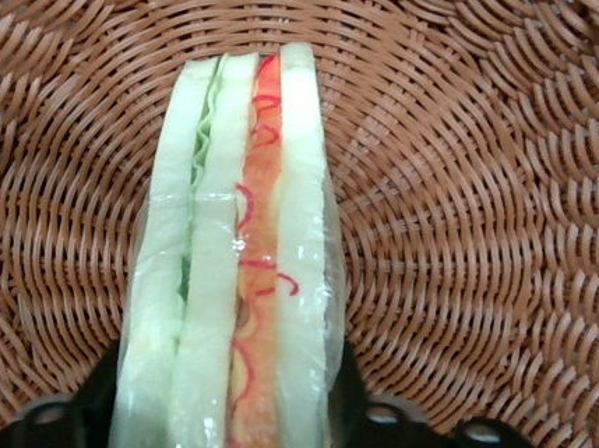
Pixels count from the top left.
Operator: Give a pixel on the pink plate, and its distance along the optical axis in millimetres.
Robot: I don't see a pink plate.
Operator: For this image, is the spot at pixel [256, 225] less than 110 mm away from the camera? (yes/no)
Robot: No.
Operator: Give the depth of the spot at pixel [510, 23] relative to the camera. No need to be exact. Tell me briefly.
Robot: It's 179 mm away.
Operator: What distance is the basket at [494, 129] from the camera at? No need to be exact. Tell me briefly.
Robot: 207 mm, roughly.
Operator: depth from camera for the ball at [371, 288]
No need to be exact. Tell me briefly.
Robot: I don't see the ball anywhere in the frame.
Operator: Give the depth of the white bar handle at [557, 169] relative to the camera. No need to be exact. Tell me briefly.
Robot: There isn't a white bar handle in this view.
